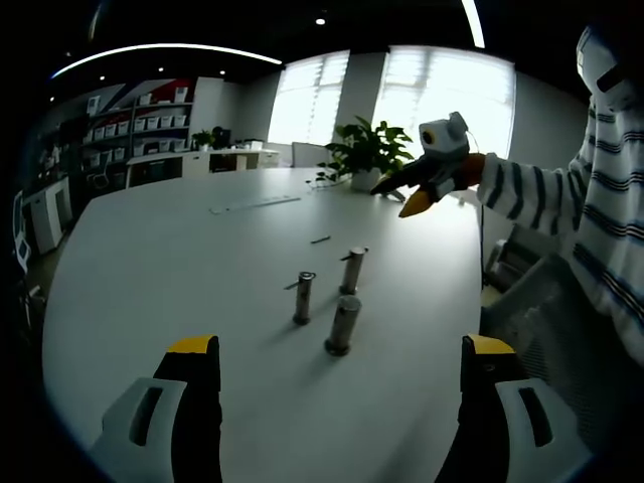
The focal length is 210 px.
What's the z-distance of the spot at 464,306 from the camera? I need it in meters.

0.30

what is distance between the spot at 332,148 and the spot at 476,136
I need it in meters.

1.98

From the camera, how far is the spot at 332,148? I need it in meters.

0.91

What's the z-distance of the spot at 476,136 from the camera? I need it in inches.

70

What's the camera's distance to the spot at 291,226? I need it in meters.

0.46

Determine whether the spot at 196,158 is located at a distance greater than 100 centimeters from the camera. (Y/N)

Y

